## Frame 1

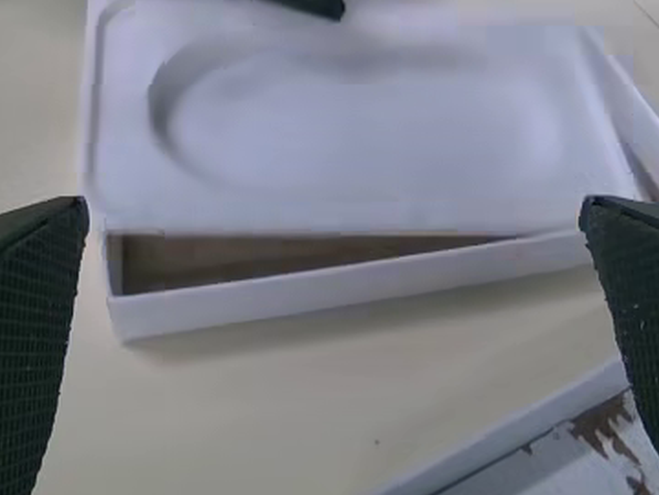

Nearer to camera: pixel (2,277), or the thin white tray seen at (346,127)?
Of pixel (2,277) and the thin white tray seen at (346,127), the camera is closer to pixel (2,277).

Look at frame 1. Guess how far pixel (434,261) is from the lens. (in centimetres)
The z-distance from the camera to pixel (434,261) is 19.6 centimeters.

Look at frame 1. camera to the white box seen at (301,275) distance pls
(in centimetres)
Judging by eye, the white box seen at (301,275) is 18.7 centimeters from the camera.

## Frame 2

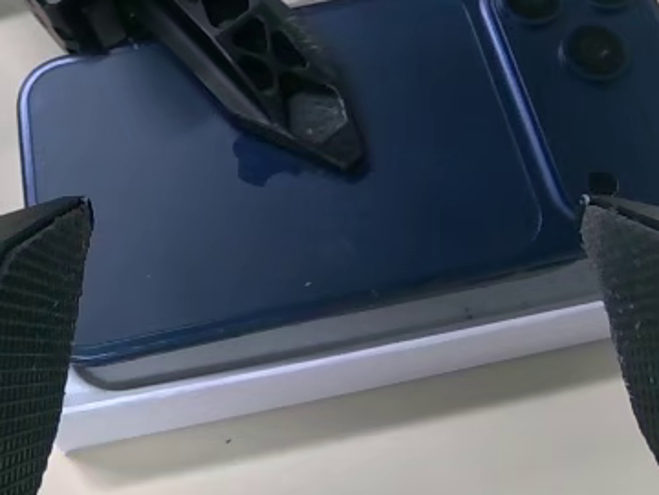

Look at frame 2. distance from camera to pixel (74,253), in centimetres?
The distance from the camera to pixel (74,253) is 9.1 centimeters.

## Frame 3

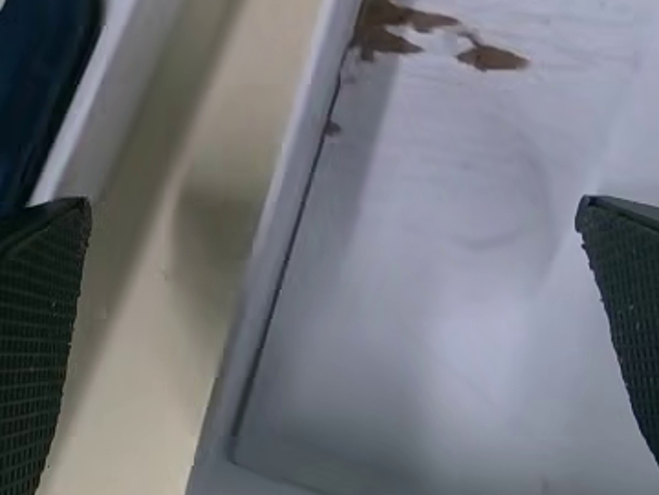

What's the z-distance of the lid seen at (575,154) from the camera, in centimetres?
The lid seen at (575,154) is at a depth of 11.2 centimeters.

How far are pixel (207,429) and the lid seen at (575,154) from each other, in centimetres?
Pixel (207,429) and the lid seen at (575,154) sit about 6.8 centimeters from each other.

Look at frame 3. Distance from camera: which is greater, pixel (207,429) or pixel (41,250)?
For pixel (207,429) versus pixel (41,250), the deeper object is pixel (207,429).

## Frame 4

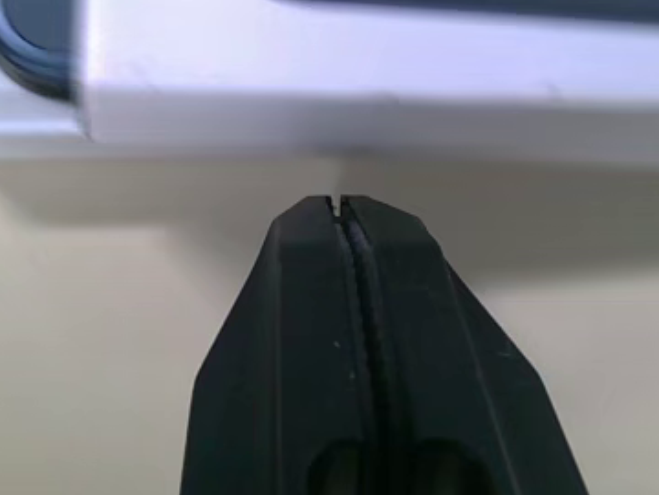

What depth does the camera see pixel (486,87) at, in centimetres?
Along the camera's viewing axis, pixel (486,87) is 8.8 centimeters out.

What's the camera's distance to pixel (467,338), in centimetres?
The z-distance from the camera to pixel (467,338) is 6.9 centimeters.

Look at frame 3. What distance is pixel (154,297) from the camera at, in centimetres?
The camera is separated from pixel (154,297) by 11.3 centimeters.

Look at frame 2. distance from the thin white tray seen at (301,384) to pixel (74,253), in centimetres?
The actual distance between the thin white tray seen at (301,384) and pixel (74,253) is close to 8.4 centimeters.

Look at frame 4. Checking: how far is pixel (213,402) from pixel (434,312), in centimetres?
The distance separating pixel (213,402) and pixel (434,312) is roughly 2.2 centimeters.

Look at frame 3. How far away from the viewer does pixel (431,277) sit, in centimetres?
The distance between the camera and pixel (431,277) comes out to 11.2 centimeters.

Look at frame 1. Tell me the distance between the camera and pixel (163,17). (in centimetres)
Pixel (163,17) has a depth from the camera of 21.5 centimeters.

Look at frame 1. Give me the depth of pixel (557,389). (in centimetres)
Pixel (557,389) is at a depth of 18.2 centimeters.

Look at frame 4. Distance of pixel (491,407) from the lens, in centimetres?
The distance between the lens and pixel (491,407) is 6.4 centimeters.

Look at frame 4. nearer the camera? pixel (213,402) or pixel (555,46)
In the depth comparison of pixel (213,402) and pixel (555,46), the closer one is pixel (213,402).

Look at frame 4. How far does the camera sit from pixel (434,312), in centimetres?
The range from the camera to pixel (434,312) is 7.0 centimeters.

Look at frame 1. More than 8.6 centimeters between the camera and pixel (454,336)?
yes

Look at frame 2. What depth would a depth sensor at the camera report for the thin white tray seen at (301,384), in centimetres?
The image puts the thin white tray seen at (301,384) at a depth of 16.5 centimeters.

